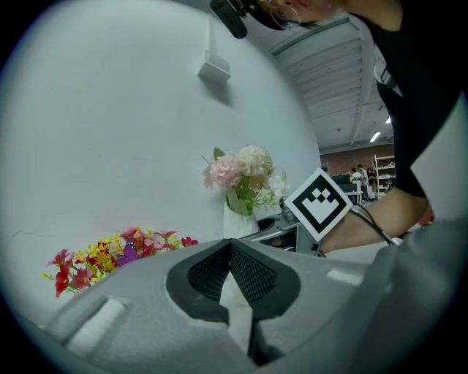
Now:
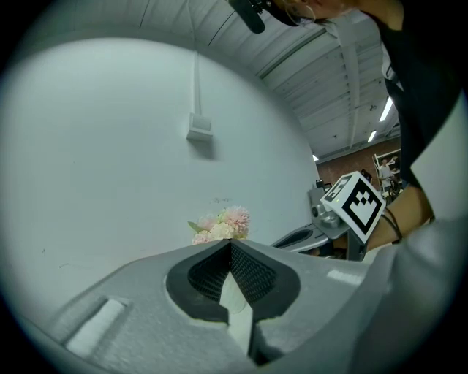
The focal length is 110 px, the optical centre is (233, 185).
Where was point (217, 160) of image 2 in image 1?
[231, 106]
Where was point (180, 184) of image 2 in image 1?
[184, 120]
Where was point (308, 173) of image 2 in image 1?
[312, 159]
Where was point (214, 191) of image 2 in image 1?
[227, 141]
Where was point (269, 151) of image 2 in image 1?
[283, 120]
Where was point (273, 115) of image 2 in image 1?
[285, 89]
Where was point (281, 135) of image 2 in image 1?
[293, 111]
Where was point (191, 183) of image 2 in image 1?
[198, 123]
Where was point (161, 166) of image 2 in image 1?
[161, 94]
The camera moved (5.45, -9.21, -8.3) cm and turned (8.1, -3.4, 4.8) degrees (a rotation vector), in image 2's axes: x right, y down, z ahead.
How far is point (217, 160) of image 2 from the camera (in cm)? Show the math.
Same point in image 1: (231, 106)
Lens distortion: too large to triangulate
Depth by eye ~ 39.4 cm
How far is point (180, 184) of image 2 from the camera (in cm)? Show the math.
Same point in image 1: (184, 120)
Lens distortion: too large to triangulate
Depth by eye ~ 30.1 cm
